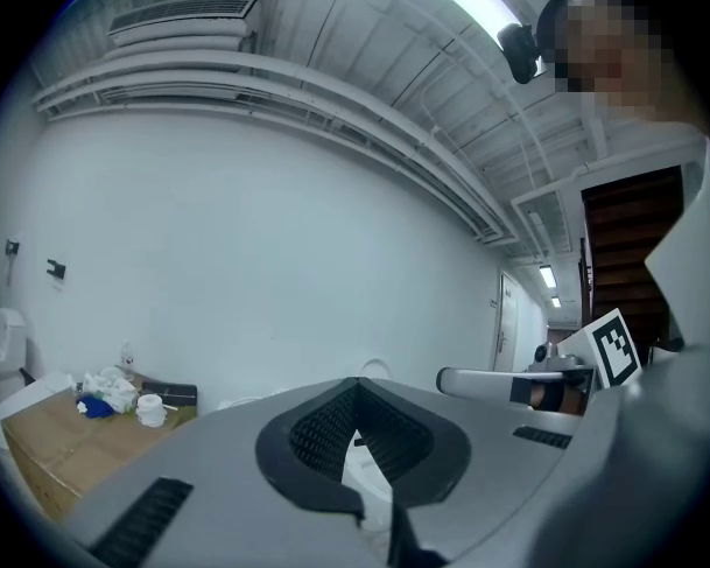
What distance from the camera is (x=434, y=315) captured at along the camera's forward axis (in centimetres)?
151.6

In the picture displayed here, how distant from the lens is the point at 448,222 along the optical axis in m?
1.780

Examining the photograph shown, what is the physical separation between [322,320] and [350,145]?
129.8 centimetres

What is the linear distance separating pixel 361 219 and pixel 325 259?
0.428 meters

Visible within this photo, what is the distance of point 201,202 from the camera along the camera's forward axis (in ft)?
2.626

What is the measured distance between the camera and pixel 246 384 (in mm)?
826

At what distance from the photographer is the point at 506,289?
2384mm

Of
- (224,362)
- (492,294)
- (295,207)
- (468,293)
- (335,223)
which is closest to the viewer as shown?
(224,362)

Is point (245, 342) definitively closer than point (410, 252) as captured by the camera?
Yes

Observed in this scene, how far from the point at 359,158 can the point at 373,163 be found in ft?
0.459

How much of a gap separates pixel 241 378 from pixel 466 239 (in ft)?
8.348

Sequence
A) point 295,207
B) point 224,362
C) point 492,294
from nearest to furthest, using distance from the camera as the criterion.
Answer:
1. point 224,362
2. point 295,207
3. point 492,294

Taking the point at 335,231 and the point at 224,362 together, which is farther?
the point at 335,231

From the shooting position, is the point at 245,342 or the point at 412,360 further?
the point at 412,360

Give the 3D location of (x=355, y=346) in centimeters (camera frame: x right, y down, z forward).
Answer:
(0.0, 42.7, 114.6)

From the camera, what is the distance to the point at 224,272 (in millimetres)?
847

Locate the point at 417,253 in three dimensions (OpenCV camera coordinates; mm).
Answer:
(555, -270, 1494)

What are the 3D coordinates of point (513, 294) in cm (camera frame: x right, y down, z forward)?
(287.1, 17.2, 254.9)

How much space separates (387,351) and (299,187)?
133.5 cm

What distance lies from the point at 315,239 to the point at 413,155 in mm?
997

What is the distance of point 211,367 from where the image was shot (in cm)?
75.5

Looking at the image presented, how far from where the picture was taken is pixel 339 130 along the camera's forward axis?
1.124 meters

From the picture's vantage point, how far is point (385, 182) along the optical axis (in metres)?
1.421
